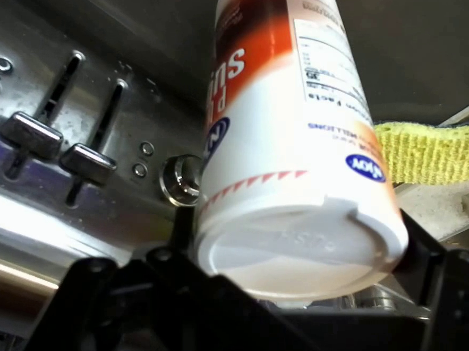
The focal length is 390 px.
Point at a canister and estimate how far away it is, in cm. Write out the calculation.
Position in the image: (287, 126)
Endpoints: (205, 147), (381, 147)
Apparent size = 381 - 205 = 176 px
Real size ≈ 6.6 cm
Distance = focal length · real size / apparent size = 390 · 6.6 / 176 = 14.6 cm
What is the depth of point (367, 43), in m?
0.298
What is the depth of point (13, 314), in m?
0.223
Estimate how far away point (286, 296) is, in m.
0.153
